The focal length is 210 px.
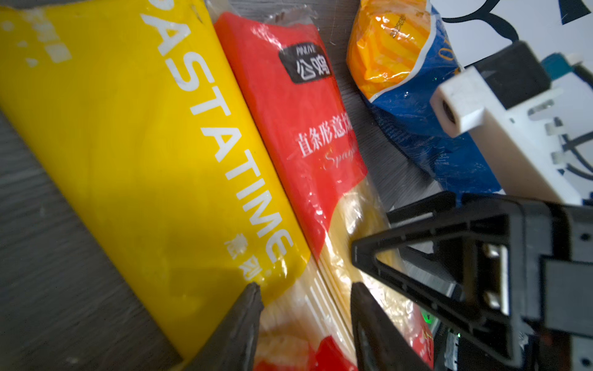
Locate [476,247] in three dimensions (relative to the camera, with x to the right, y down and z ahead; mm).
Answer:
(79, 30, 94)

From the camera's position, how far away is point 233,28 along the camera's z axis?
0.344 ft

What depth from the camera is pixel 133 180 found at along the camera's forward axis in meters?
0.077

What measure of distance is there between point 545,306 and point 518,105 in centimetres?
8.7

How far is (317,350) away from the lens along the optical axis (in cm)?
10.1

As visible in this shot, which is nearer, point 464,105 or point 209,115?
point 209,115

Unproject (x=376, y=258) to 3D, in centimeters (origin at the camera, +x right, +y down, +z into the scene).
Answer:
(4.5, 4.5, 12.4)

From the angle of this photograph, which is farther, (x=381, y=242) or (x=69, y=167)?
(x=381, y=242)

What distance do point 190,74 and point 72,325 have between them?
10.3cm

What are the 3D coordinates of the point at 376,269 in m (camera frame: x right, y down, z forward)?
(0.044, 0.050, 0.122)

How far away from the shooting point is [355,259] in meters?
0.121

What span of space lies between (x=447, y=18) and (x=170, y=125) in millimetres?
521

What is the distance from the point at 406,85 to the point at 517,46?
5.9 cm

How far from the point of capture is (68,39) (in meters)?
0.071

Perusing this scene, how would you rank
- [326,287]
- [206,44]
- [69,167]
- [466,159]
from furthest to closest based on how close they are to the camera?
[466,159] → [326,287] → [206,44] → [69,167]

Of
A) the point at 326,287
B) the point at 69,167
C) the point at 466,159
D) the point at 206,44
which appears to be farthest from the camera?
the point at 466,159

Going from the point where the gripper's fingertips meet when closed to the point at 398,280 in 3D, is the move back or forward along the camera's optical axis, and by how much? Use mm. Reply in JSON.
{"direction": "forward", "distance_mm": 20}

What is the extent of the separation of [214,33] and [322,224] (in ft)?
0.340

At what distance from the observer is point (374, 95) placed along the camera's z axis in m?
0.165

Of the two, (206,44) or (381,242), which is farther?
(381,242)

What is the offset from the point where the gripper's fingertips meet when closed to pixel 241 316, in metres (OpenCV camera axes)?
(-0.021, -0.006, -0.023)

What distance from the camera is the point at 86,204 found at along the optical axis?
7.3 cm

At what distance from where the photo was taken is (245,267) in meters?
0.093

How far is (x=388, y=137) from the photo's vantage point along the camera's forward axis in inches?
8.81

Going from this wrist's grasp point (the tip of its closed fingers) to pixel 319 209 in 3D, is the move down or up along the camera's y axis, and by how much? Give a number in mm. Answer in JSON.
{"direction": "up", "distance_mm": 34}

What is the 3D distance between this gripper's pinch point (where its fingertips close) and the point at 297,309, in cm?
1.6

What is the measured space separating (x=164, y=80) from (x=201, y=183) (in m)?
0.041
